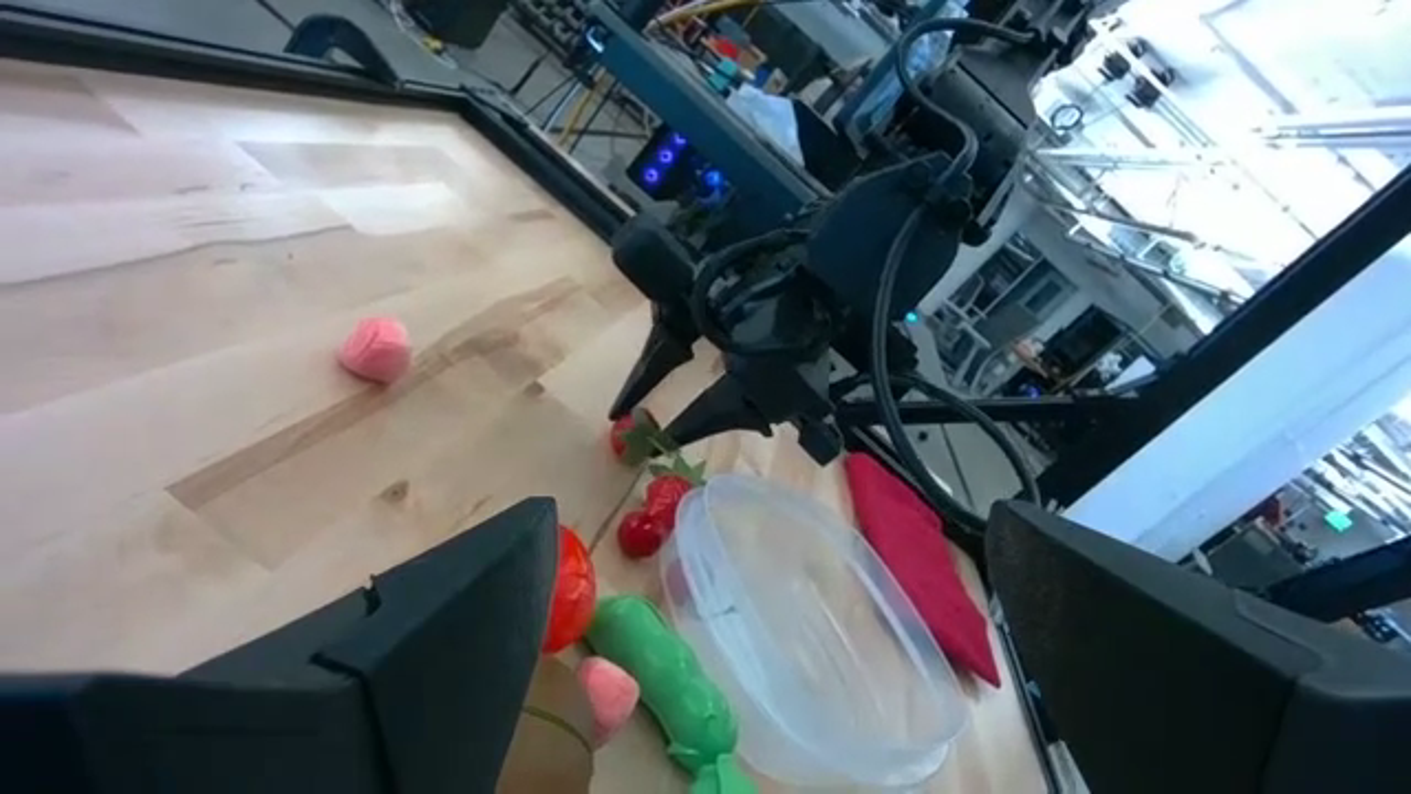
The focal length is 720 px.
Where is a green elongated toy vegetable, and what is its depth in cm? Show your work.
Location: (633, 640)
Edge pixels: (653, 712), (705, 676)
Size in pixels = sqrt((705 - 653)^2 + (712 - 676)^2) = 63 px
True size: about 2.8 cm
Distance from the camera = focal length * true size / size in pixels = 720 * 2.8 / 63 = 32.0 cm
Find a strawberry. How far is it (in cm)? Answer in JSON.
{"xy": [644, 532], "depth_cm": 40.8}
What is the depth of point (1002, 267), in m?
4.650
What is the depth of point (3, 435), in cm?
23.8
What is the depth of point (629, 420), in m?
0.475
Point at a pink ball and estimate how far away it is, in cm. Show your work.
Location: (375, 353)
Edge pixels: (367, 379), (388, 318)
Size in pixels = sqrt((388 - 367)^2 + (379 - 318)^2) = 65 px
True size: about 3.3 cm
Distance from the camera = focal length * true size / size in pixels = 720 * 3.3 / 65 = 36.6 cm
